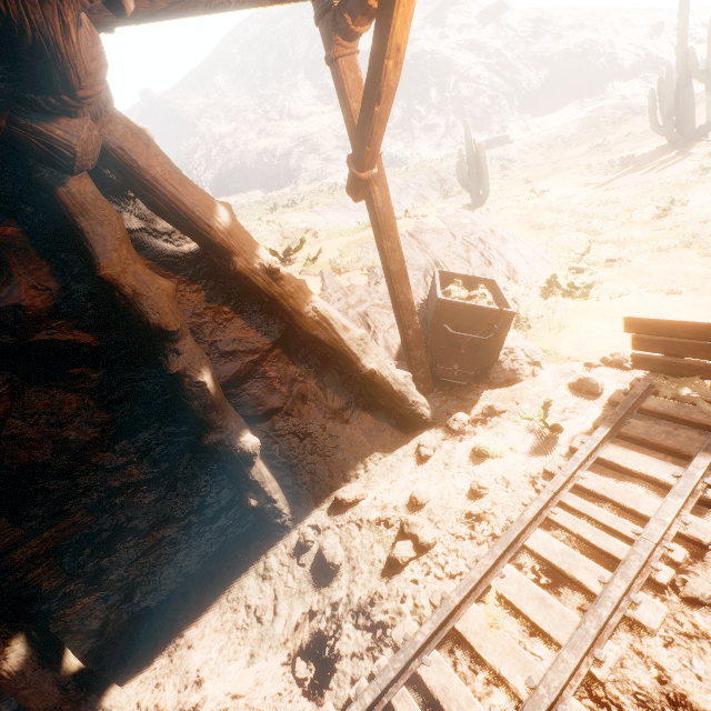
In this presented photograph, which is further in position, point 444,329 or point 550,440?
point 444,329

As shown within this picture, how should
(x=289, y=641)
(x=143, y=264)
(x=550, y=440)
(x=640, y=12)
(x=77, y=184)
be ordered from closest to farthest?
(x=77, y=184), (x=143, y=264), (x=289, y=641), (x=550, y=440), (x=640, y=12)

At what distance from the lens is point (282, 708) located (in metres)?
2.59

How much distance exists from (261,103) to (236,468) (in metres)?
76.4

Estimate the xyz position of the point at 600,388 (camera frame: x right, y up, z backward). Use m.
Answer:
(2.88, -0.39, -4.18)

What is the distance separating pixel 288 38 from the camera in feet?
221

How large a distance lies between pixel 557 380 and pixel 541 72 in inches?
2059

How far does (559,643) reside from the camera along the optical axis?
2289 millimetres

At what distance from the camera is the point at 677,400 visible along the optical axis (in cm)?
364

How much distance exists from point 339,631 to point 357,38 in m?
5.11

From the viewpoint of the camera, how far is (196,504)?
3.66 meters

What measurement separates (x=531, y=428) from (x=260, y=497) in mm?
3036

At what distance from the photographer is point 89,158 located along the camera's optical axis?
213 centimetres

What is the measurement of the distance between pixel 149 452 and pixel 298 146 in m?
57.1

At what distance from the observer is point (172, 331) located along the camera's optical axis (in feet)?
9.07

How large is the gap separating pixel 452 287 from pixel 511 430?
228cm

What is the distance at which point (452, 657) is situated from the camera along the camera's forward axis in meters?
2.50

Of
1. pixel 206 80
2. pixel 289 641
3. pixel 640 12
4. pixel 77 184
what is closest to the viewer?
pixel 77 184

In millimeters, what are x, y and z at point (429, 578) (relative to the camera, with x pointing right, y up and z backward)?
(610, -1839, -2936)

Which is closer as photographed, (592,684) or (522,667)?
(592,684)

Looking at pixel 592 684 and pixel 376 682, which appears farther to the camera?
pixel 376 682

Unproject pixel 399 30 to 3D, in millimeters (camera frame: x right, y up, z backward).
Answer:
(313, 2316, -2533)

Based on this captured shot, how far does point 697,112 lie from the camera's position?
21.6 m
